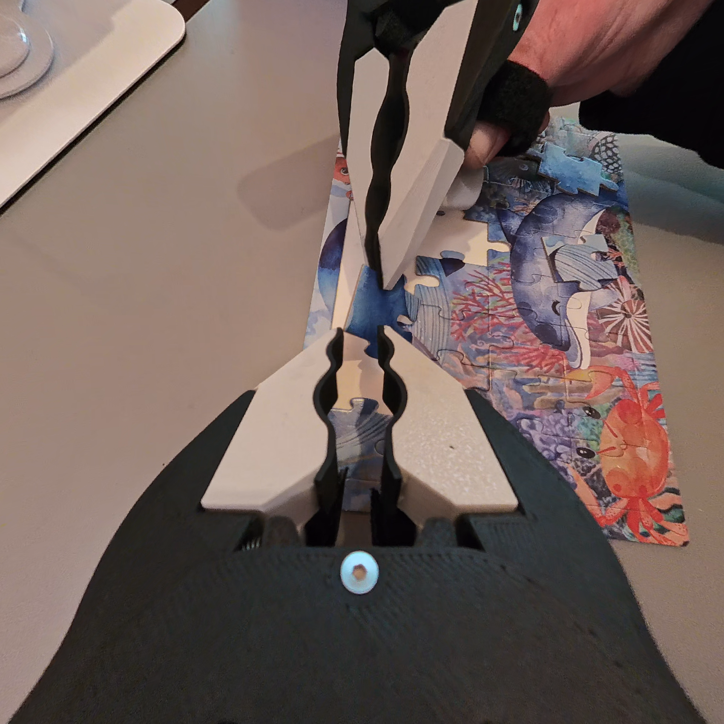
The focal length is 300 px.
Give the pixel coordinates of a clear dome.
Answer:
(19, 51)

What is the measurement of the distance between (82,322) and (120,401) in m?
0.05

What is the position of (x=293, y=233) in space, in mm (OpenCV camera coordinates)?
(-43, -80, 189)

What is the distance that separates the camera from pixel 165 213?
183 millimetres

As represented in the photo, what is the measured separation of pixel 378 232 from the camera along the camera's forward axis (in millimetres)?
140

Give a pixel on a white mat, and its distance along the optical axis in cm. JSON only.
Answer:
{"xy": [78, 78], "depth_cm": 19.9}

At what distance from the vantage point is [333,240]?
191 millimetres

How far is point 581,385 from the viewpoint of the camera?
181mm

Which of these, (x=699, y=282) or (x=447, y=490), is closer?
(x=447, y=490)

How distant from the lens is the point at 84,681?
4.0 cm

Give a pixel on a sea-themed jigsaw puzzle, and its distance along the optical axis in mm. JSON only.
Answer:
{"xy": [548, 352], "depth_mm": 185}

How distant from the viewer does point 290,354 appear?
168 millimetres

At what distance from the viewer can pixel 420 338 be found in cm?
17.9

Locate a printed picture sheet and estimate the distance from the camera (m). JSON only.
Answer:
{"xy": [331, 250], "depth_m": 0.189}

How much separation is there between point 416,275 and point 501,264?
5.9 centimetres

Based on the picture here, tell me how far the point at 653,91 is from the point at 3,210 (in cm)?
36.5

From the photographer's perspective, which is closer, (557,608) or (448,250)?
(557,608)

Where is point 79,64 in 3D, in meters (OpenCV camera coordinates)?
(-0.188, -0.198, 0.202)

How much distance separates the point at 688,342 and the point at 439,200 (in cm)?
20.0

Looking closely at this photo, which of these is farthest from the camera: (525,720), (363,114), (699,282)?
(699,282)

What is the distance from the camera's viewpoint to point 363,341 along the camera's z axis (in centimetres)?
17.4
